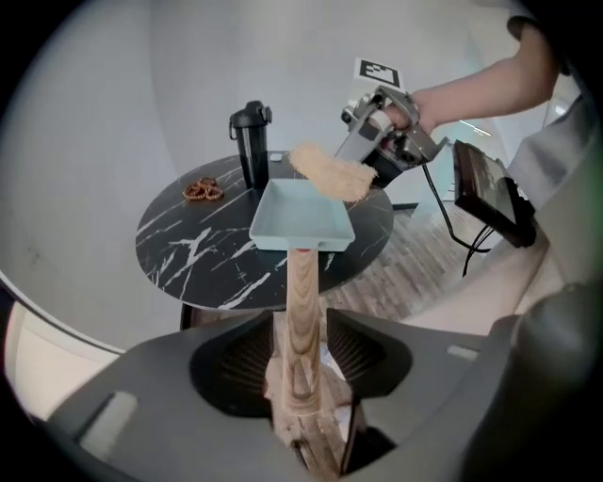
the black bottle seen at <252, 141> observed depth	29.3 centimetres
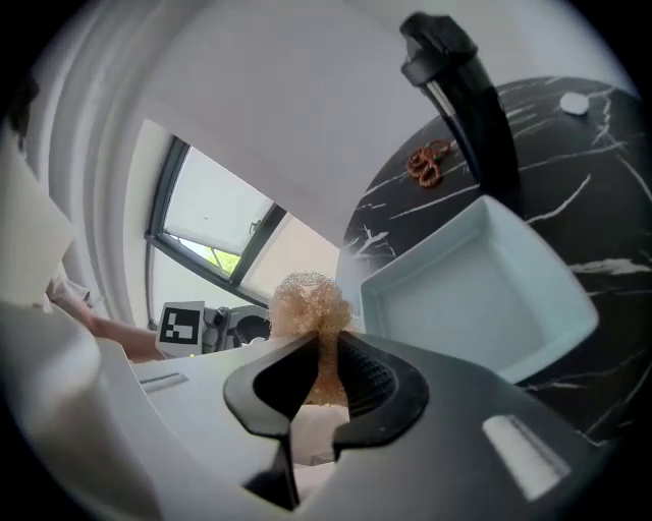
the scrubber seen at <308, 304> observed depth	11.2 centimetres
